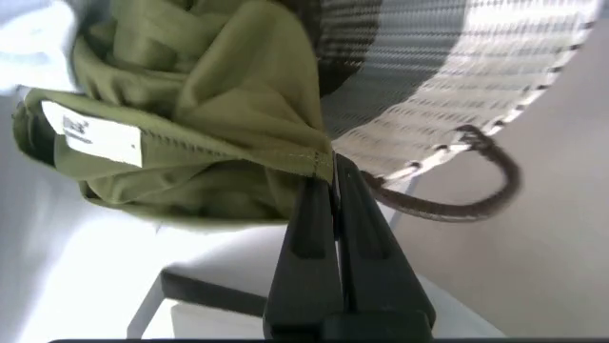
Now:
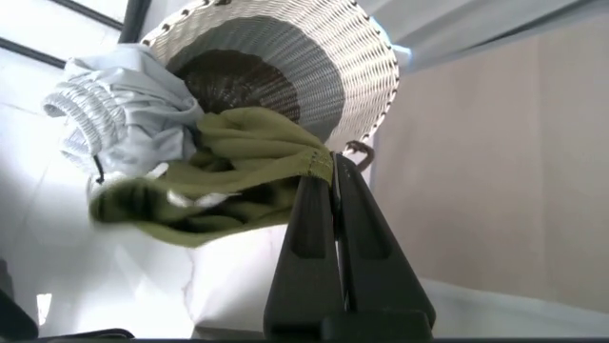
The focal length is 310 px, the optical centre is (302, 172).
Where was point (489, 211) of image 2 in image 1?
[583, 256]
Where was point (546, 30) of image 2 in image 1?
out of view
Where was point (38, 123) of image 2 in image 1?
out of view
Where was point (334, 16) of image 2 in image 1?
out of view
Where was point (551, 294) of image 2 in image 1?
out of view
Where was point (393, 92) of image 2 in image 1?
[569, 49]
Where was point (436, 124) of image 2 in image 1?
[553, 108]
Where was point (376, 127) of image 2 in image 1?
[521, 109]
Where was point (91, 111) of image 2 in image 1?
out of view
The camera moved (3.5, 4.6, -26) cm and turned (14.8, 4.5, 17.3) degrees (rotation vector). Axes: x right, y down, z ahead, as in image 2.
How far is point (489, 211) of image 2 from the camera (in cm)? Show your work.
In image 1: (583, 256)
Lens distortion: small
Without the rotation = (583, 256) rotated by (-14.8, -4.5, -17.3) degrees = (582, 251)
Disparity in x = 582 - 489 = 93 px
Pixels from centre = 582 - 302 = 280 px
Depth = (focal length * move right - pixels from centre * move ahead) / disparity = (310 * 3.5 - 280 * (-26)) / 93 = (1085 - (-7280)) / 93 = 8365 / 93 = 89.9 cm
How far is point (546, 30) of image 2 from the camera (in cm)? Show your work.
In image 1: out of view, so can't triangulate
Depth ≈ 91.1 cm
